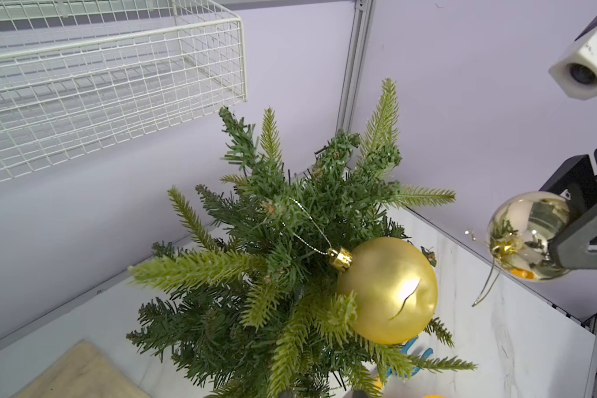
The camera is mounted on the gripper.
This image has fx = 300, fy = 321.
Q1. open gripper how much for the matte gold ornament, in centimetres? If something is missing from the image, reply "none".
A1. 4.6

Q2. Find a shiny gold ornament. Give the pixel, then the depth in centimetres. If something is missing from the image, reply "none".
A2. x=525, y=237, 19.9 centimeters

